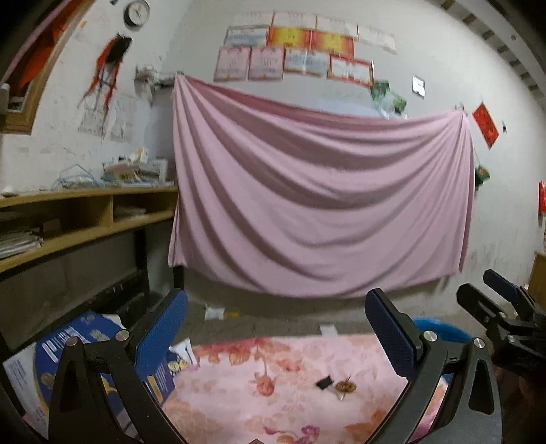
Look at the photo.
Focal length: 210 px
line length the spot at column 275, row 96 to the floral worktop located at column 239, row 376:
1177 mm
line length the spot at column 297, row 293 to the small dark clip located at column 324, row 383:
786 mm
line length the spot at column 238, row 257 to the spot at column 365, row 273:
655 mm
